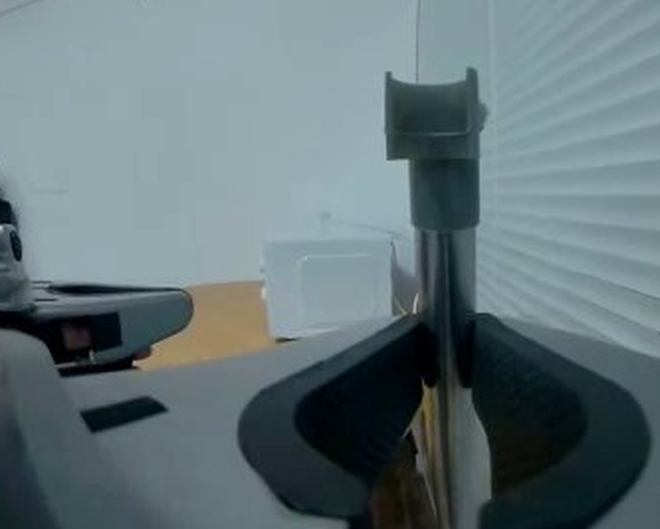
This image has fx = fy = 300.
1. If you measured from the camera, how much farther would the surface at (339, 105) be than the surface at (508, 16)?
82.3cm
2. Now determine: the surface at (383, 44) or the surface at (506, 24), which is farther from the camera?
the surface at (383, 44)
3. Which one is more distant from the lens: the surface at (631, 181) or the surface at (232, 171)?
the surface at (232, 171)
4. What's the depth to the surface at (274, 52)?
104.3cm
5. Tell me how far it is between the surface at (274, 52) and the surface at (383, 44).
43.4cm
